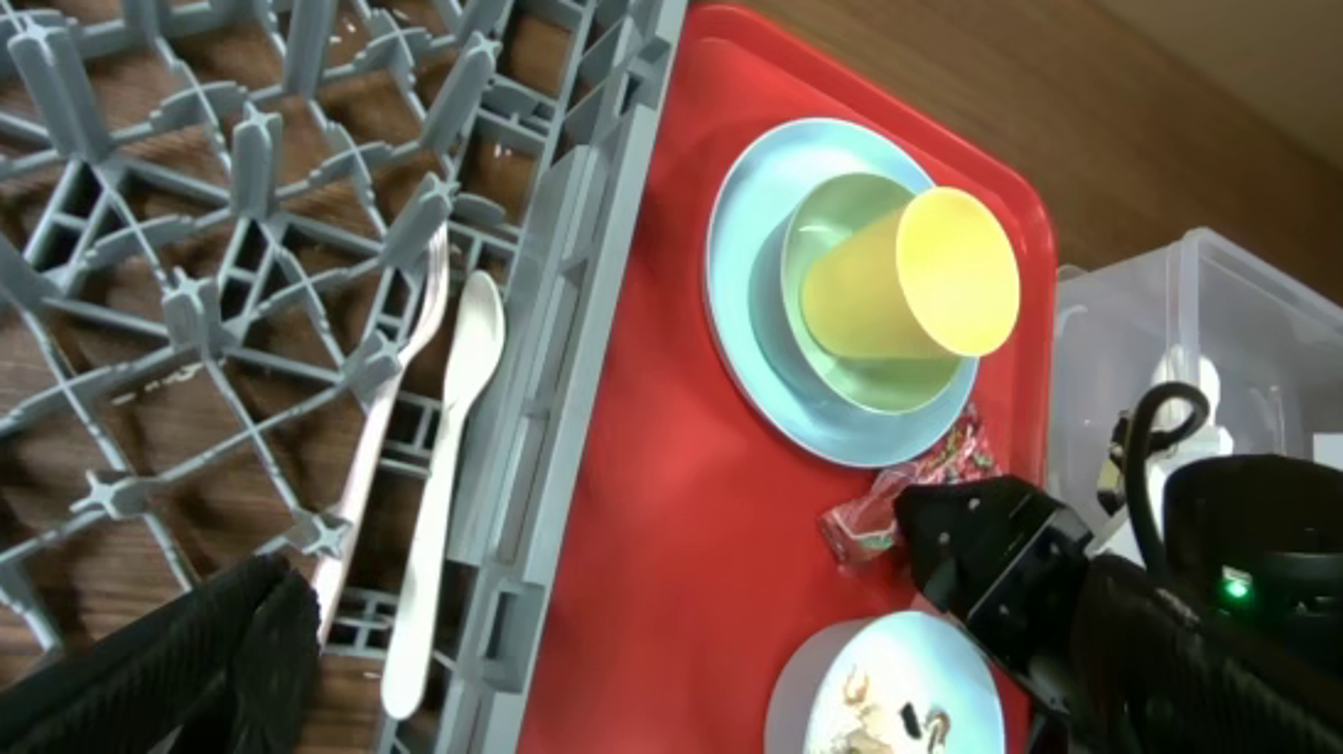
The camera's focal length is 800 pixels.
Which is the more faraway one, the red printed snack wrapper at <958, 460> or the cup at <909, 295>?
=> the red printed snack wrapper
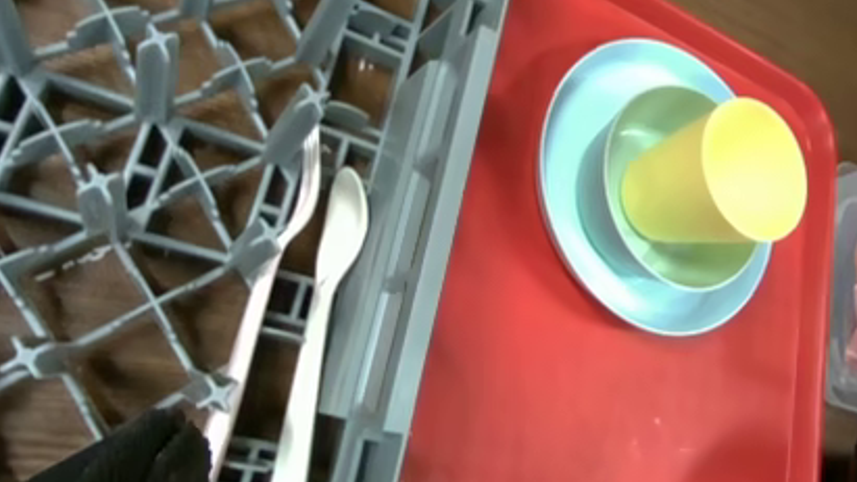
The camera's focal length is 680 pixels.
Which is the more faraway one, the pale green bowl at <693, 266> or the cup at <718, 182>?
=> the pale green bowl
